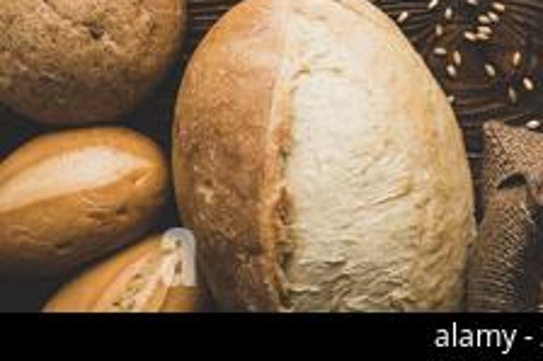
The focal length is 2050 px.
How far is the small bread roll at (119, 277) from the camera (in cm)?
101.2
